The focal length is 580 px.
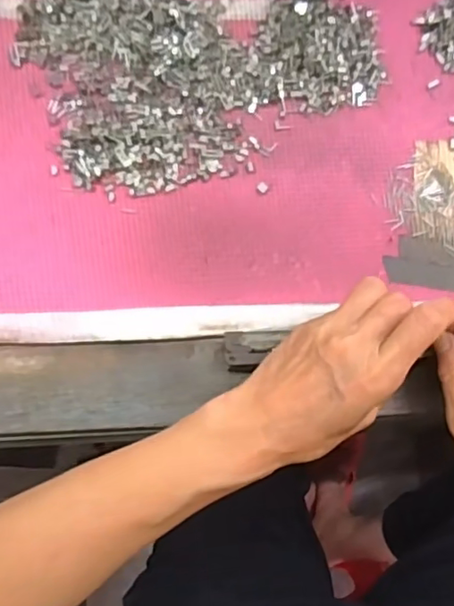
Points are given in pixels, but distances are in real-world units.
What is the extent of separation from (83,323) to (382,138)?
0.802 ft

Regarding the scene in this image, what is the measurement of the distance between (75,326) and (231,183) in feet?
0.47

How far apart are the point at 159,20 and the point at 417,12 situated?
0.606 feet

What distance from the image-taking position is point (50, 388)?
1.341ft

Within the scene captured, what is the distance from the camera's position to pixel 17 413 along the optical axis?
0.40 m

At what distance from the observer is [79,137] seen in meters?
0.44

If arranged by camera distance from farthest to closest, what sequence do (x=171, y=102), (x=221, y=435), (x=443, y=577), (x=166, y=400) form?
(x=443, y=577)
(x=171, y=102)
(x=166, y=400)
(x=221, y=435)

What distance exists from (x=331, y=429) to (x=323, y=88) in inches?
10.06

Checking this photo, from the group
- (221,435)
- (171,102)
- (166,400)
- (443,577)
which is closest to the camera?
(221,435)

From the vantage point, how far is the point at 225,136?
0.44 m

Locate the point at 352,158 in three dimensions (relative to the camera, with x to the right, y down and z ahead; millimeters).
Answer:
(92, -98, 434)

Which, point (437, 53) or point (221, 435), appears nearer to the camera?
point (221, 435)

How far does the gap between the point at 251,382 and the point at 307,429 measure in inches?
1.78

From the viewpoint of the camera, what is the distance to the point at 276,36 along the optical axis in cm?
45.5

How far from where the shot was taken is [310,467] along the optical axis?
91.9 centimetres

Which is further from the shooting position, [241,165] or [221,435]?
[241,165]

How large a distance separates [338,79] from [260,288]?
0.527ft

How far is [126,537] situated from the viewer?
30.9 centimetres

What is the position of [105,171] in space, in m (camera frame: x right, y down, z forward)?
(-0.074, -0.080, 0.432)

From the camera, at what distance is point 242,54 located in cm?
45.3

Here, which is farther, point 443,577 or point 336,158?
point 443,577

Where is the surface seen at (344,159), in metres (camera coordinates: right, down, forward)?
(0.087, -0.097, 0.434)

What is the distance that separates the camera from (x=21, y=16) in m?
0.47
